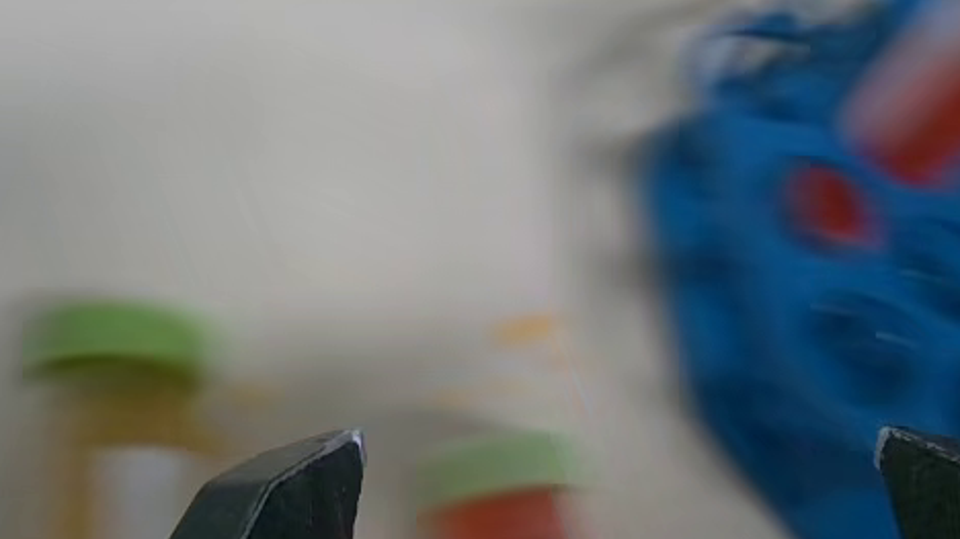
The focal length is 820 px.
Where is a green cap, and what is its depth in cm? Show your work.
Position in the image: (509, 462)
Opposite edges: (492, 436), (501, 492)
Size in the image = √((501 - 492)² + (492 - 436)²) = 57 px
Actual size ≈ 1.2 cm
Depth = focal length × actual size / size in the image = 820 × 1.2 / 57 = 17.3 cm
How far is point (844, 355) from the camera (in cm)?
18.2
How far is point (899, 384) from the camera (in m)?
0.18
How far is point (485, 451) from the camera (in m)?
0.17
